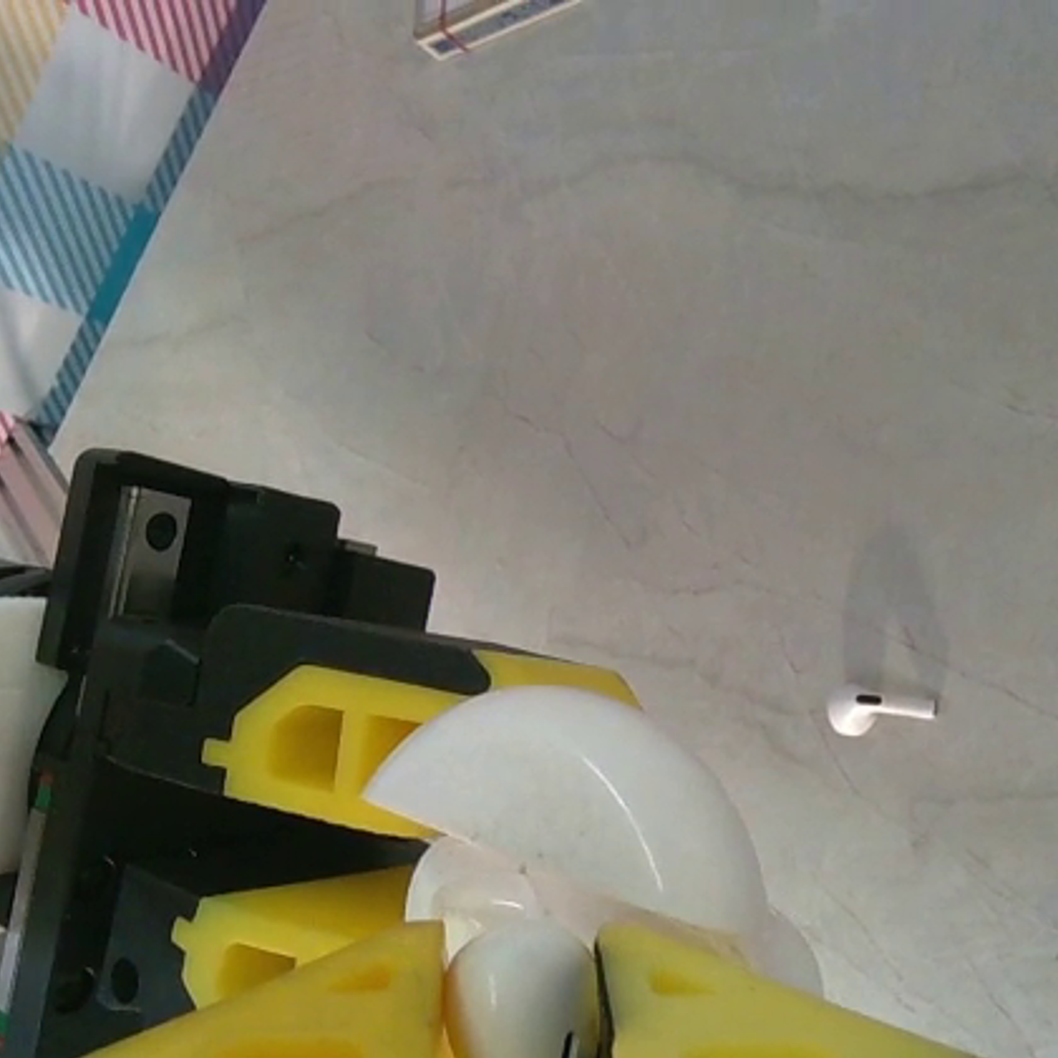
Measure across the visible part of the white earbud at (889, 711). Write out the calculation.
True size ≈ 3.3 cm
Opposite edges: (827, 711), (935, 711)
Size in the image = 935 - 827 = 108 px
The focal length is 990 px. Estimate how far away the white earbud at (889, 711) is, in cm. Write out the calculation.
Distance = focal length × true size / size in the image = 990 × 3.3 / 108 = 30.2 cm
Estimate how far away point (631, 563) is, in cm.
38.5
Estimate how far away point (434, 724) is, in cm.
10.5
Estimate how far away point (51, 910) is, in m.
0.139
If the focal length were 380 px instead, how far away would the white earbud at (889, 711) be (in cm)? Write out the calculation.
Distance = focal length × true size / size in the image = 380 × 3.3 / 108 = 11.6 cm
